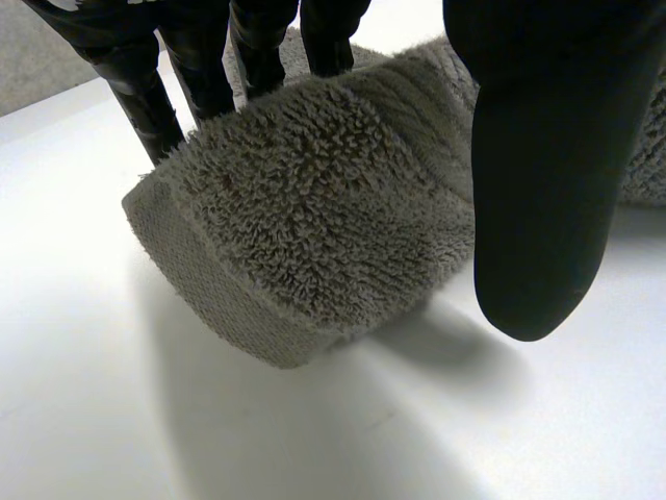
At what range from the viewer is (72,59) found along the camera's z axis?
0.54 metres

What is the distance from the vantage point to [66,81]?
0.54 meters
